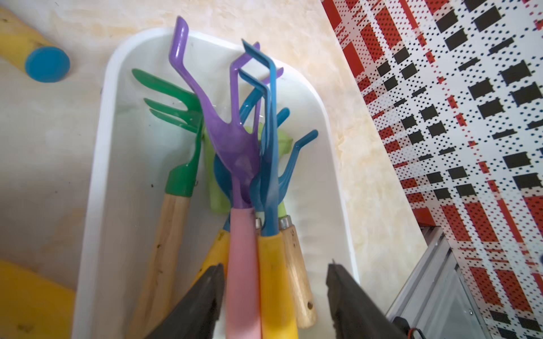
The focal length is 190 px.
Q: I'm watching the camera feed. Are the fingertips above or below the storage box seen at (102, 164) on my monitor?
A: Below
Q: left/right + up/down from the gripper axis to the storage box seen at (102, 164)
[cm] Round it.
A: Left: 8 cm, up: 5 cm
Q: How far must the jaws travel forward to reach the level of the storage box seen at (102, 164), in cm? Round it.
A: 2 cm
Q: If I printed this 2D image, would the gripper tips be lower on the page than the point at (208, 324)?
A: No
